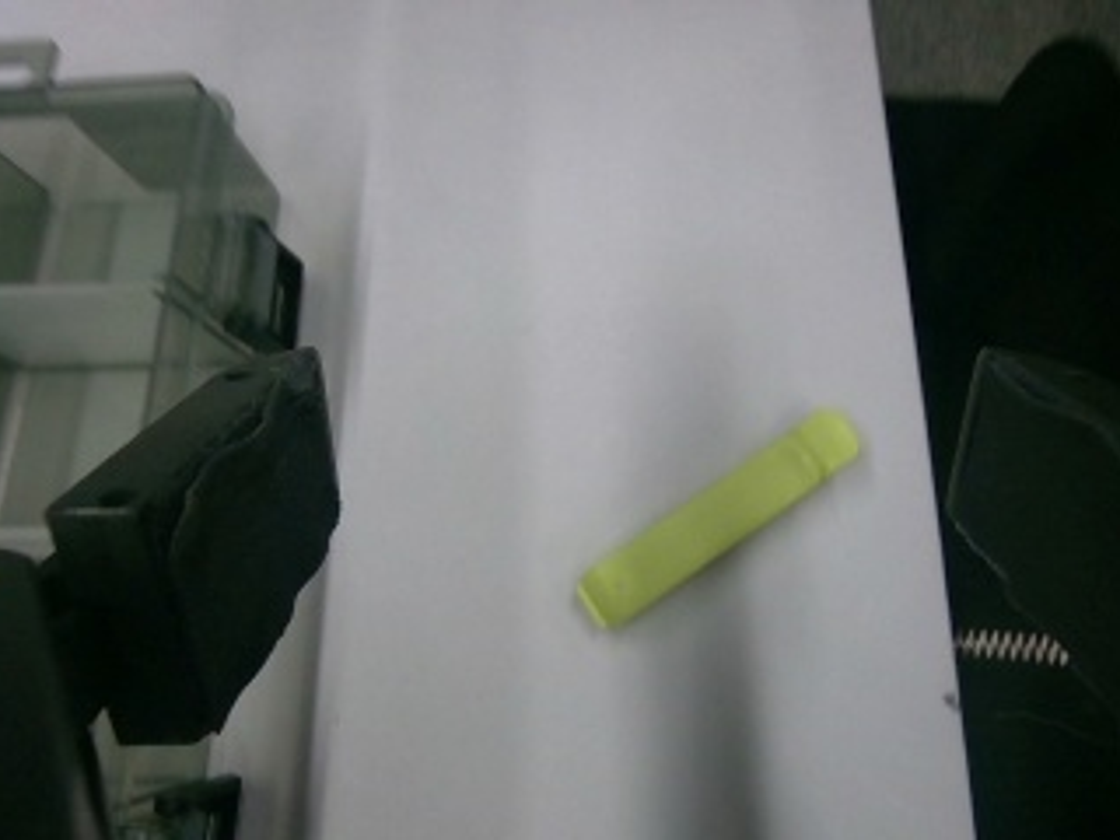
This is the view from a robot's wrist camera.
Query: How long does the stick at (719, 519) measure from end to end? In m, please.
Result: 0.070 metres
Query: Not the length, the width: how wide is the stick at (719, 519)? In m, please.
Result: 0.014 metres
Query: Range to the stick at (719, 519)? In m, please.
Result: 0.161 metres
